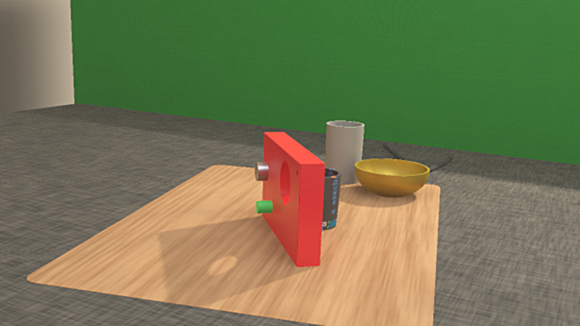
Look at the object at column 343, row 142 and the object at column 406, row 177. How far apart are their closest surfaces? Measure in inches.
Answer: ~0.3 inches.
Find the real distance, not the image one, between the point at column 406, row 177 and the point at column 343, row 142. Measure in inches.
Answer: ~4.0 inches.
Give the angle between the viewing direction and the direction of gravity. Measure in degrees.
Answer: ~77 degrees.
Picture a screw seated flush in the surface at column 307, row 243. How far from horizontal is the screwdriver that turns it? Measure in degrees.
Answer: ~0 degrees.
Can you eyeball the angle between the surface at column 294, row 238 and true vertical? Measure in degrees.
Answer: ~0 degrees.
